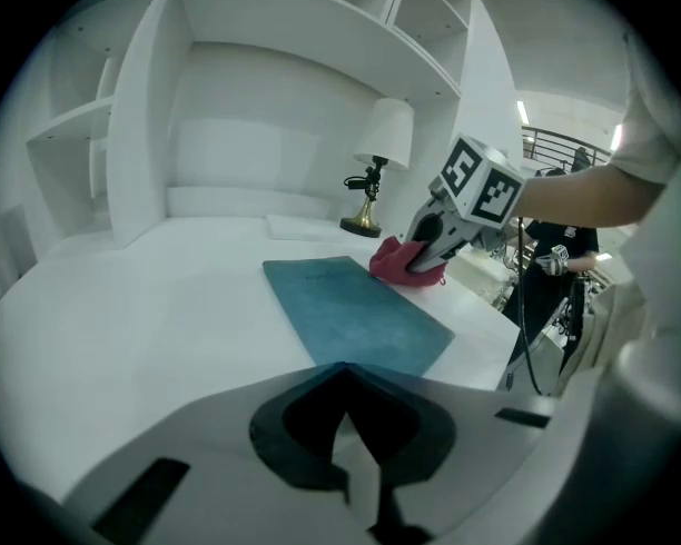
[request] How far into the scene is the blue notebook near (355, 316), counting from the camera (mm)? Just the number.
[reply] 167
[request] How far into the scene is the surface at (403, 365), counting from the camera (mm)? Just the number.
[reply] 124
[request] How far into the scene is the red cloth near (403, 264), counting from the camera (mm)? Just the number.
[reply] 237
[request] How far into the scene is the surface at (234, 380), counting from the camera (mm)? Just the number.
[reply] 88
